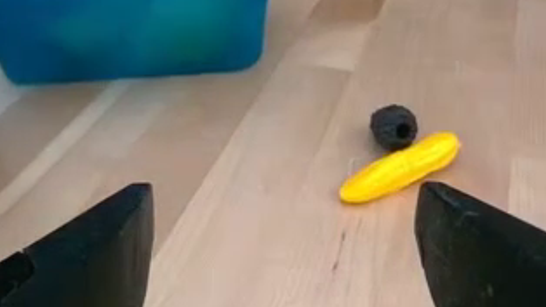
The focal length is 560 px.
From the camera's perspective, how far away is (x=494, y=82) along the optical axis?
340 mm

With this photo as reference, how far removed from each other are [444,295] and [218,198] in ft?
0.598

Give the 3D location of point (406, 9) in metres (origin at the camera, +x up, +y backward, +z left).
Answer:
(0.106, -0.412, -0.096)

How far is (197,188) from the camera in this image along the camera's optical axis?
27.6 cm

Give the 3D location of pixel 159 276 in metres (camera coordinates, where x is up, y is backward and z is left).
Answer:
(-0.051, -0.237, 0.048)

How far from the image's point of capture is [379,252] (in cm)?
24.6

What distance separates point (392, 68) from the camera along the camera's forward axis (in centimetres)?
35.4

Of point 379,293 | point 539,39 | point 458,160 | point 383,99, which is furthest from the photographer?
point 539,39

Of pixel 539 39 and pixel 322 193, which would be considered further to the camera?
pixel 539 39

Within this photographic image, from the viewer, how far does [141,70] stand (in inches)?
13.58

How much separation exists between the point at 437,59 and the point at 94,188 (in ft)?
0.731

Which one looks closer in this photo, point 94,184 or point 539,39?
point 94,184

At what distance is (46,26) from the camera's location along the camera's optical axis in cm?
31.6

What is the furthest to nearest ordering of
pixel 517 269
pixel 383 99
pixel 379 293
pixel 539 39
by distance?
pixel 539 39, pixel 383 99, pixel 379 293, pixel 517 269

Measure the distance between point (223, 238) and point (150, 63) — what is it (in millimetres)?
141

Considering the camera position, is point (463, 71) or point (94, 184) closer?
point (94, 184)

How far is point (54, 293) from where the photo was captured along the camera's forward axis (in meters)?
0.063

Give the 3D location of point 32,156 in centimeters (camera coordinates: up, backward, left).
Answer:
(-0.2, -29.5, 13.0)

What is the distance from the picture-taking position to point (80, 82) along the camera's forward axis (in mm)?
349

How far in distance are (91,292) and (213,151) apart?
0.224 meters

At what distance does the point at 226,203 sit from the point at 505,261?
196 mm

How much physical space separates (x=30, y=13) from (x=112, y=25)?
0.153ft

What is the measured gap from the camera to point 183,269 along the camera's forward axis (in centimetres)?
24.0
